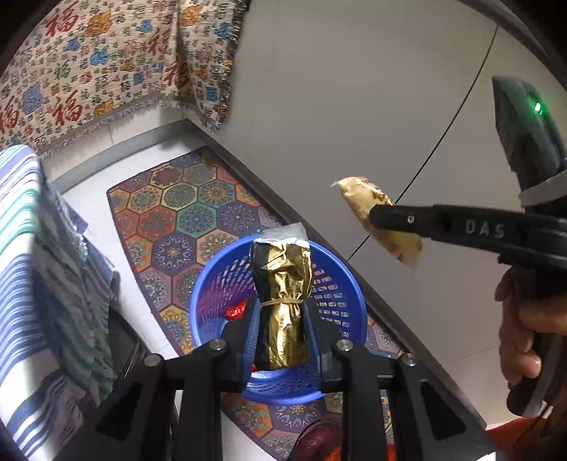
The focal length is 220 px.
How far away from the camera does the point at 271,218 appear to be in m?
0.694

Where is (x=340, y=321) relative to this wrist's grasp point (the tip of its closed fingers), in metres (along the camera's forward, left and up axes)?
(0.222, -0.106, -0.099)

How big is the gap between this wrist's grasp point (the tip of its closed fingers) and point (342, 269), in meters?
0.217

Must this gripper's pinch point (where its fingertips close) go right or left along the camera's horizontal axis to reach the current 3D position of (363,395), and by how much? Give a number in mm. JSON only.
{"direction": "right", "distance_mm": 25}

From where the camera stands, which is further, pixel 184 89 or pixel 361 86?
pixel 184 89

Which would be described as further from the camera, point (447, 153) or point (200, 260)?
point (200, 260)

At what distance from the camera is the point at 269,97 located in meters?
0.435

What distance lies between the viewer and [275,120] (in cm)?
46.4

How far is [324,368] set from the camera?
0.068 metres

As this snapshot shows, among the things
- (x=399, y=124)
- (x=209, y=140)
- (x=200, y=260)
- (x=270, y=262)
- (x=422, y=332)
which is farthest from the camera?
(x=209, y=140)

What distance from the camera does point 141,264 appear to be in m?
0.512

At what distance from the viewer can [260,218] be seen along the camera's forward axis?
0.684 metres

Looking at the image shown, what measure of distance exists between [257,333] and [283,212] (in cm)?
56.2

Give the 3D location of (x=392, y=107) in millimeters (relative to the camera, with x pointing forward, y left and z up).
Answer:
(263, -180, 220)

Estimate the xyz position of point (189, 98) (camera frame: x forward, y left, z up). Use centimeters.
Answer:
(59.8, 32.6, 52.6)

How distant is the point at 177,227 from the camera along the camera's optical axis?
601mm

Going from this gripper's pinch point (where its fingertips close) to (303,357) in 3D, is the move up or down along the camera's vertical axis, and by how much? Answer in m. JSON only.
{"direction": "down", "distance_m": 0.026}

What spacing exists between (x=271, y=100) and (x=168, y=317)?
0.581 meters

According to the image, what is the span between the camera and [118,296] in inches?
17.56

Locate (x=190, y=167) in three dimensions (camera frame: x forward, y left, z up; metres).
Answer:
(0.757, 0.349, 0.299)

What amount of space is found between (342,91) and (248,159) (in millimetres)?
380

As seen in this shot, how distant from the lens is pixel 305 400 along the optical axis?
204mm

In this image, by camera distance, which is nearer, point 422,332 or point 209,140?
point 422,332

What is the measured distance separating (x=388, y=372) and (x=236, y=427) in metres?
0.484

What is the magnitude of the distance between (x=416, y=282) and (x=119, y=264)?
0.753m

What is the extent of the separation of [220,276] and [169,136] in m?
0.839

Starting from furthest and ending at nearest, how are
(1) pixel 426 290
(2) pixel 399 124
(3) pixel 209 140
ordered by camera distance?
(3) pixel 209 140
(1) pixel 426 290
(2) pixel 399 124
